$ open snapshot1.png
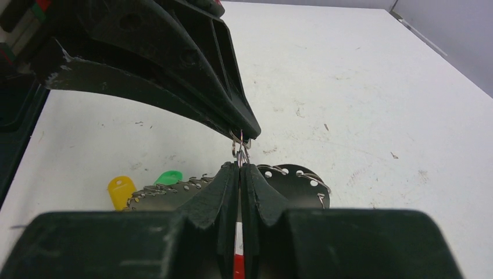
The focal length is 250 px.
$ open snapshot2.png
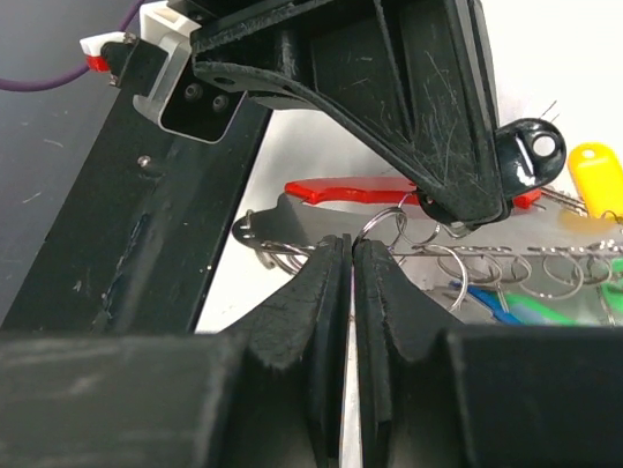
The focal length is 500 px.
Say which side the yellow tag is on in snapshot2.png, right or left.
right
